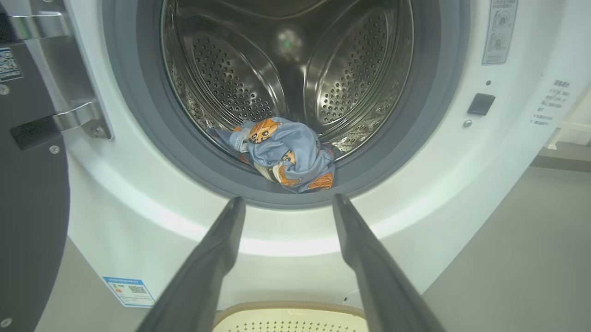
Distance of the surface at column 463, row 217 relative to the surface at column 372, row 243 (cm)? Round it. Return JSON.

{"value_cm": 31}

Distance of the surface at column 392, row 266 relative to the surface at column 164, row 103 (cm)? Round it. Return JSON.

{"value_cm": 28}

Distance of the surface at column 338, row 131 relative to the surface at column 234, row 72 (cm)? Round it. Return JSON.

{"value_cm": 30}

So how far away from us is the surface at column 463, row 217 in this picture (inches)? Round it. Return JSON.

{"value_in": 12}

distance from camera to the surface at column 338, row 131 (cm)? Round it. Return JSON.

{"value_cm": 61}

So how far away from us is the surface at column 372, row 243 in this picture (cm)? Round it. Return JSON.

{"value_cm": 7}

